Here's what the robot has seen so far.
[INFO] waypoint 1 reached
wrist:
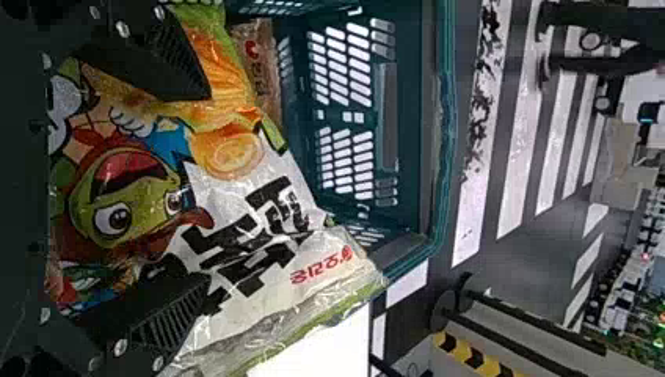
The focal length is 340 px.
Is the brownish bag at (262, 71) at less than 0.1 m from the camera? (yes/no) No.
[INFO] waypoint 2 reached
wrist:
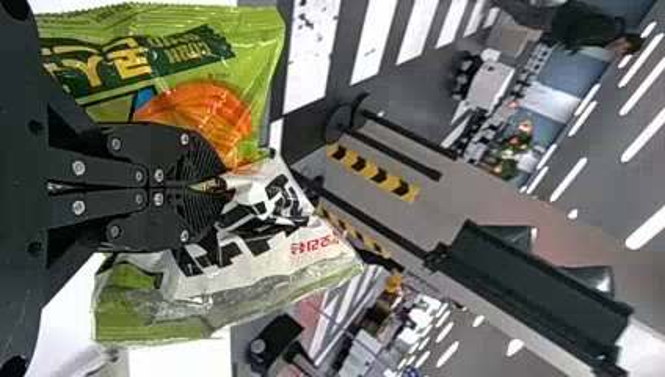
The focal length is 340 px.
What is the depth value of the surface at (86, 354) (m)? 0.60 m.
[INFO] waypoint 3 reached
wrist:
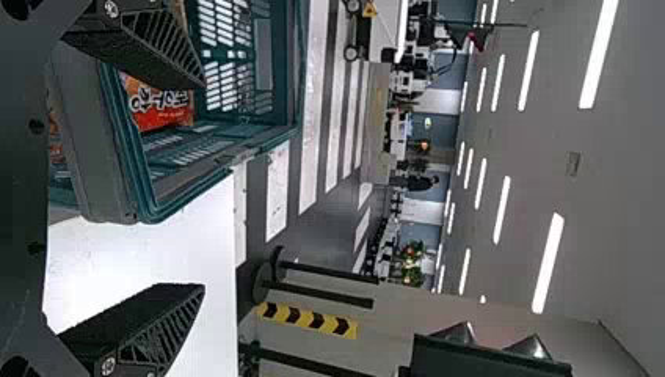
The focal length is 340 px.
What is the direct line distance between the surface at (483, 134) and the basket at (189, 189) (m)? 9.46 m.
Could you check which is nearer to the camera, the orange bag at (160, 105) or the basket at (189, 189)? The basket.
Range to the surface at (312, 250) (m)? 4.07 m.
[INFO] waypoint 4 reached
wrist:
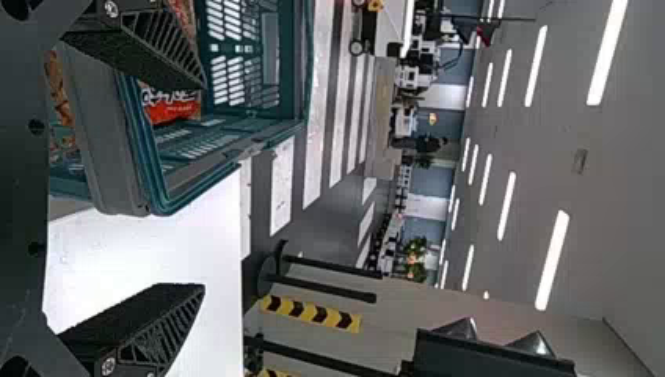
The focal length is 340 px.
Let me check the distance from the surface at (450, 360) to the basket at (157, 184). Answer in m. 1.80 m.
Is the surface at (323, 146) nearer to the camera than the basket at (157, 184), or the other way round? The basket at (157, 184).
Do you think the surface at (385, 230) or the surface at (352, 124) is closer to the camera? The surface at (352, 124).
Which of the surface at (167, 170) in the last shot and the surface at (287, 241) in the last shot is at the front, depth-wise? The surface at (167, 170) in the last shot.
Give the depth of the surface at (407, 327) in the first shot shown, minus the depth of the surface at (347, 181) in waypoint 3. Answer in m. -3.37 m.
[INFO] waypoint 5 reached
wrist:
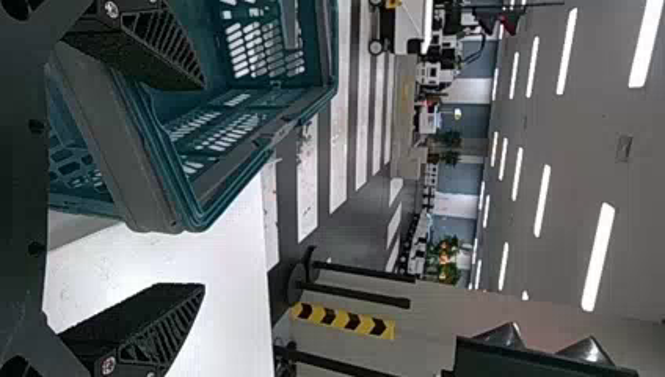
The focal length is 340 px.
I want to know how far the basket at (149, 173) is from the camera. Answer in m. 0.18 m.
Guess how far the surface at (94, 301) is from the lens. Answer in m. 0.32 m.
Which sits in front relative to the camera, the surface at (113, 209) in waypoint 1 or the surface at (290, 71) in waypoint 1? The surface at (113, 209) in waypoint 1.
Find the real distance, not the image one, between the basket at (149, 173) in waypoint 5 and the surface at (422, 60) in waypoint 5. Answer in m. 9.07 m.
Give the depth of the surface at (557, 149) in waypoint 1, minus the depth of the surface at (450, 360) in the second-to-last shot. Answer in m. 2.01 m.
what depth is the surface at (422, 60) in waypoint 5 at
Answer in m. 8.38 m.
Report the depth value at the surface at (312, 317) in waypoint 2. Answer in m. 5.47 m.
